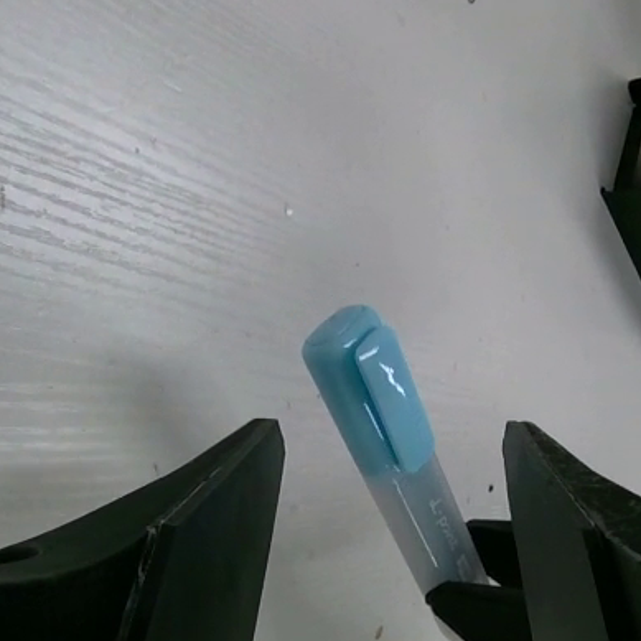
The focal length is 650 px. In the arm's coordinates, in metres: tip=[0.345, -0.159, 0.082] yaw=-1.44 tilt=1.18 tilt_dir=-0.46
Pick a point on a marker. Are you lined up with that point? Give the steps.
Marker: pixel (388, 435)
Spot straight below the gripper: (337, 427)
Offset right in the picture ≈ 0.011 m
Offset up in the picture ≈ -0.002 m
Picture right, in the arm's axes = (cos(yaw), sin(yaw)) = (cos(-1.44), sin(-1.44)) = (0.130, -0.991)
Picture up, in the arm's axes = (-sin(yaw), cos(yaw)) = (0.991, 0.130)
Move = offset right × picture right + offset up × picture up = 0.011 × (0.130, -0.991) + (-0.002) × (0.991, 0.130) = (-0.001, -0.011) m
Target = tip + move = (0.345, -0.159) + (-0.001, -0.011) = (0.344, -0.170) m
Length of the move = √((-0.001)² + (-0.011)²) = 0.011 m
Lined up (within 0.02 m)? 0.011 < 0.02, so yes
